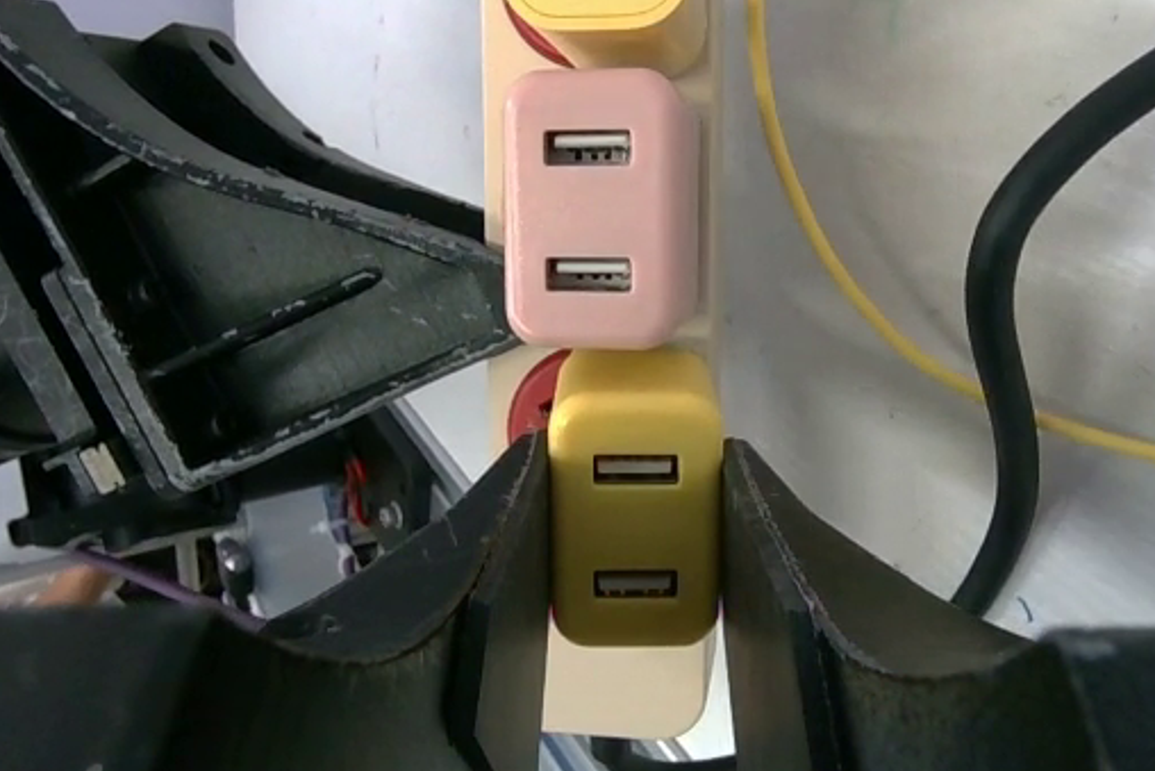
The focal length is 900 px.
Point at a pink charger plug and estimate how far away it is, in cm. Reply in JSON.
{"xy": [601, 144], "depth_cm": 12.7}
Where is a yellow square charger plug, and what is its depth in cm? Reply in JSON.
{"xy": [637, 415], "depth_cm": 12.8}
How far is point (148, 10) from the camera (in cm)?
59.0
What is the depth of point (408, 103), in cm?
38.1
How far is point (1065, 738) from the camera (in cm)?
3.3
